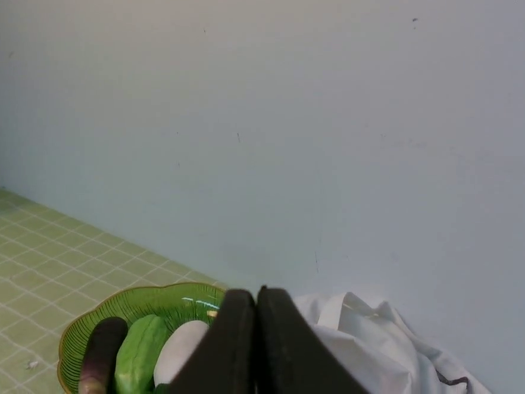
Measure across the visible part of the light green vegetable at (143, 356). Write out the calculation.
Real span ≈ 3.5 cm
Edge pixels: (119, 349), (156, 360)
Apparent span = √((156 − 119)² + (360 − 349)²) = 39 px
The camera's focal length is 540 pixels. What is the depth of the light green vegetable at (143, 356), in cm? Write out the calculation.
Distance = focal length × real span ÷ apparent span = 540 × 3.5 ÷ 39 = 48.5 cm
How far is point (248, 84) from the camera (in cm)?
60.4
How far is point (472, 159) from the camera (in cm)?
50.9
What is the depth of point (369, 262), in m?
0.612
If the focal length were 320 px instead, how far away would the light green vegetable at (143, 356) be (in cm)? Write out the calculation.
Distance = focal length × real span ÷ apparent span = 320 × 3.5 ÷ 39 = 28.7 cm
